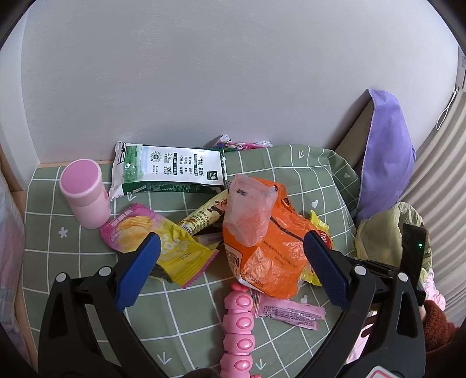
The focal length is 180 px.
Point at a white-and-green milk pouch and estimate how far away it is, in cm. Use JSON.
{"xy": [172, 171], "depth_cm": 21.2}
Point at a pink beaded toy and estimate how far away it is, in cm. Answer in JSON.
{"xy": [237, 331], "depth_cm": 13.6}
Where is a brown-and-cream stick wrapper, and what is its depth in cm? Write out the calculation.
Position in the image: (204, 215)
Opposite edges: (201, 205), (214, 222)
Size in pixels = √((214 − 201)² + (222 − 205)²) = 21 px
True size ≈ 2.3 cm
Depth = focal length × true size / size in pixels = 180 × 2.3 / 21 = 19.7 cm
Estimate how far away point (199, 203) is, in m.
0.242
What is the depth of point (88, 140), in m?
0.182
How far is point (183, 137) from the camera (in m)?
0.247
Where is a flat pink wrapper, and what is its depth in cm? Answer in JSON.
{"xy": [291, 313], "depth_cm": 16.5}
